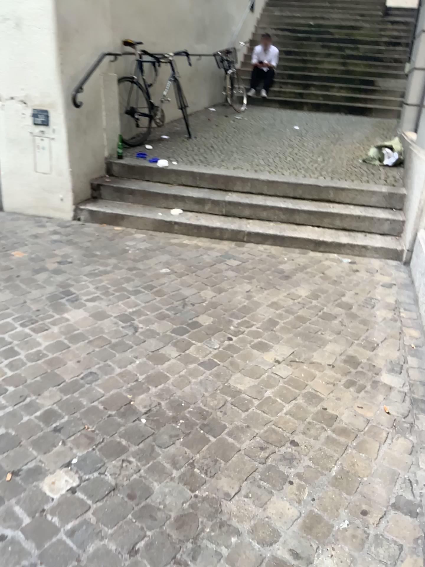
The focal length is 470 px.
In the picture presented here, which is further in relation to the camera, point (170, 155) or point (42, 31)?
point (170, 155)

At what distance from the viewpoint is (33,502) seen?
56.8 inches

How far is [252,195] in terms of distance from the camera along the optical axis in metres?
4.13

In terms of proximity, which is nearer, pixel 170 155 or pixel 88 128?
pixel 88 128

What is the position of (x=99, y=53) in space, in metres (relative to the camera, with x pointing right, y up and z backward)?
(-0.99, 1.98, -4.17)

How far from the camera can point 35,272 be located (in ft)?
9.88

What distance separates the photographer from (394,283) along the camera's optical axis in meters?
3.16

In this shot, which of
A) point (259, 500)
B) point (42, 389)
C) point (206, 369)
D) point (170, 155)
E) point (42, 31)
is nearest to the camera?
point (259, 500)

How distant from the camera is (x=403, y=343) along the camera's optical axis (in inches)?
97.2

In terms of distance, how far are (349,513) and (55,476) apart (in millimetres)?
942

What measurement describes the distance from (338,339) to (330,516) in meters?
1.12

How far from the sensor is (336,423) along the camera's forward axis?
1.85 metres

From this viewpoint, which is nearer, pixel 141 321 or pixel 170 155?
pixel 141 321

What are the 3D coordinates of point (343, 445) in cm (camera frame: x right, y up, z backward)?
(48, -62, -173)

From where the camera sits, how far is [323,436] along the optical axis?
1.77 m

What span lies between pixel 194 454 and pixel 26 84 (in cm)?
324

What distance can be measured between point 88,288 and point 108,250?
63cm

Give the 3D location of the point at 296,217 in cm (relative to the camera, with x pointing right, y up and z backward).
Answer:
(71, 50, -395)

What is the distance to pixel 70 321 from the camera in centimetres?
246

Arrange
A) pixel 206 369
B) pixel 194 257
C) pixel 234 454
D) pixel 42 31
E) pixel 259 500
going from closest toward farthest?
pixel 259 500, pixel 234 454, pixel 206 369, pixel 194 257, pixel 42 31

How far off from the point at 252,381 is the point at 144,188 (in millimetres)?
2616

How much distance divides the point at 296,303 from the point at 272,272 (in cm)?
45

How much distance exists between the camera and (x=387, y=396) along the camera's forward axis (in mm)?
2027
